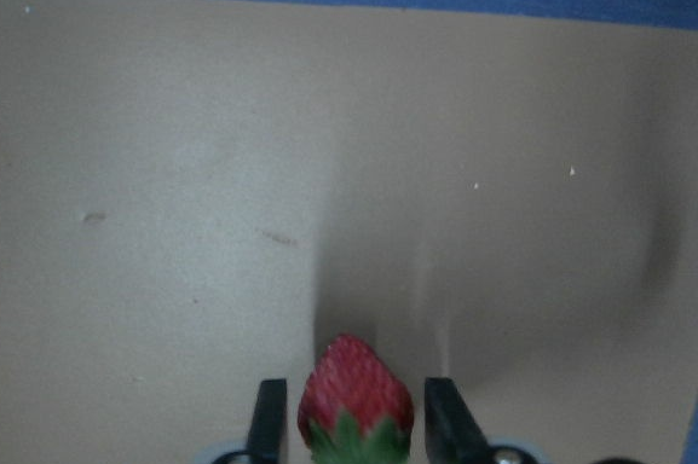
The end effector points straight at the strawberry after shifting zero centimetres to the left and one centimetre up.
